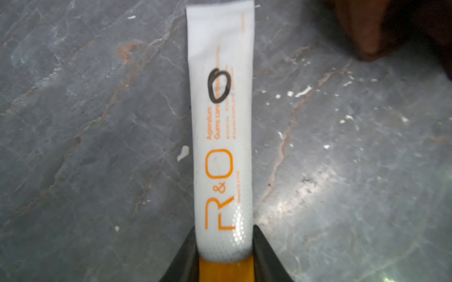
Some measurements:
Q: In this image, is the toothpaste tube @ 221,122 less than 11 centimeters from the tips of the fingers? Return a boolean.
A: true
